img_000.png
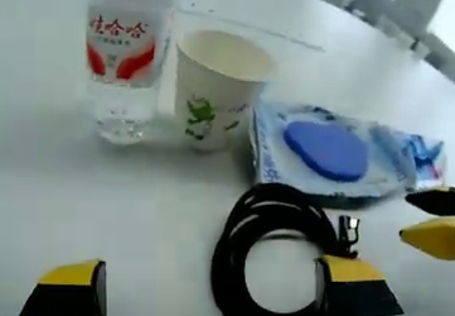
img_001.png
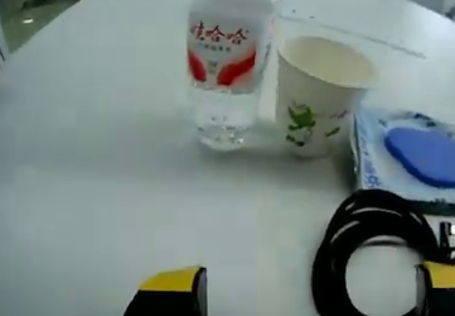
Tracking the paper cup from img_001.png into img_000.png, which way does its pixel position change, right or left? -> left
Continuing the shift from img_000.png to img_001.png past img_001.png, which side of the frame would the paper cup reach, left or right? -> right
